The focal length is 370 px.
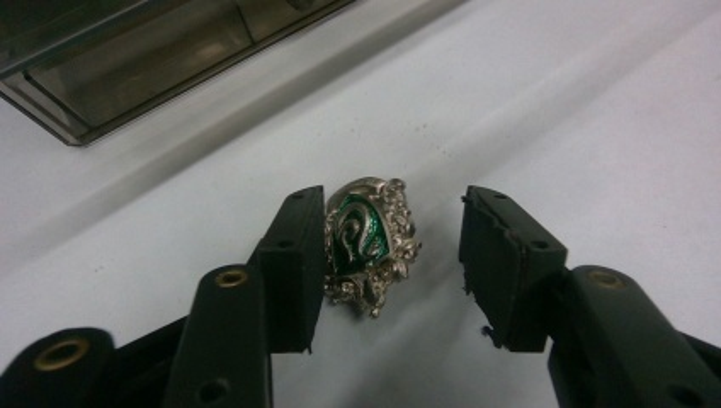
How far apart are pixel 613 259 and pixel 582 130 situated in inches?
1.82

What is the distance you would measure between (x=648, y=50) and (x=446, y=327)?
0.131m

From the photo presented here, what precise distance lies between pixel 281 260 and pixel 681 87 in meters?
0.151

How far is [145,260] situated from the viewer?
4.87 inches

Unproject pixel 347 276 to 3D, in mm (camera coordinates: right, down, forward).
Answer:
(-3, 19, 97)

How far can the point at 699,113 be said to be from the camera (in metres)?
0.124

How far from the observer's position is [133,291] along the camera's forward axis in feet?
0.391

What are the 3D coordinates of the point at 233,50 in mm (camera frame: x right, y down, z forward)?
(-53, -65, 154)

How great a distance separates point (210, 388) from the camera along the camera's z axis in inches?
1.79

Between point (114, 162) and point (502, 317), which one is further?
point (114, 162)

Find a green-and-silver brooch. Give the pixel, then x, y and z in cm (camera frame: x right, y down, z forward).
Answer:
(369, 245), at (0.2, 1.1, 9.7)

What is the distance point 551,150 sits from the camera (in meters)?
0.124

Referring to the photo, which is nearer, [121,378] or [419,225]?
[121,378]

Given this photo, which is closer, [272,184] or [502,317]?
[502,317]

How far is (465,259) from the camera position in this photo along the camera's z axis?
10.8 centimetres

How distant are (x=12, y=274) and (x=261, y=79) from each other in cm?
11.4

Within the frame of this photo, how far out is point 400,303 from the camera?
0.108 m

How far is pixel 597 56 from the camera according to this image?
0.460ft
